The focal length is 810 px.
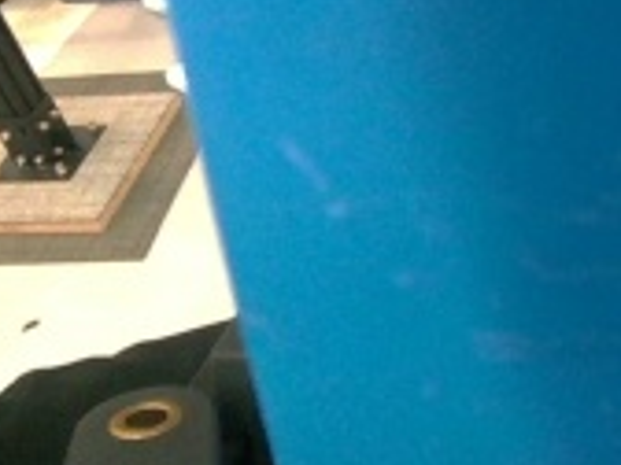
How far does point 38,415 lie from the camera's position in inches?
18.58

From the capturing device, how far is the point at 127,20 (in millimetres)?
2577

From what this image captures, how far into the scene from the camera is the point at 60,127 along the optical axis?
1.962 meters

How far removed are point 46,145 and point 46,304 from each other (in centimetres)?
47.4

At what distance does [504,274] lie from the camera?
4.0cm

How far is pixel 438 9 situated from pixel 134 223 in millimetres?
1756

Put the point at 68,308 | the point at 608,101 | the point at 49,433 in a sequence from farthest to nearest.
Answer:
the point at 68,308
the point at 49,433
the point at 608,101

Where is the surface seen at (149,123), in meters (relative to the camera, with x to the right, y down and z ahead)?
(-0.366, -0.260, 2.032)

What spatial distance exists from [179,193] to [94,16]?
3.574 ft

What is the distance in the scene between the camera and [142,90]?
2.163 meters

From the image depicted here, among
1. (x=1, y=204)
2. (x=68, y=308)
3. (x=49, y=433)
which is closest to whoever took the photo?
(x=49, y=433)

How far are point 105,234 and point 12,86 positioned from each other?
1.308 feet

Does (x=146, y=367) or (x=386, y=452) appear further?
(x=146, y=367)

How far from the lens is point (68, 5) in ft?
9.084

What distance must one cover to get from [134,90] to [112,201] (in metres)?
0.476

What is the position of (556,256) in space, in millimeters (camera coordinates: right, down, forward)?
(12, 1, 38)

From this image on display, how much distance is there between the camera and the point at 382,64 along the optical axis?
0.036 meters

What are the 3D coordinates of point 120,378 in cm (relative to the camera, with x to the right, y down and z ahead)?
(-10.4, 8.3, 48.9)

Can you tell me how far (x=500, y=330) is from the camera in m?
0.042

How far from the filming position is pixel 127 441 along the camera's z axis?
3.13 inches

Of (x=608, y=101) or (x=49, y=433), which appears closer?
(x=608, y=101)
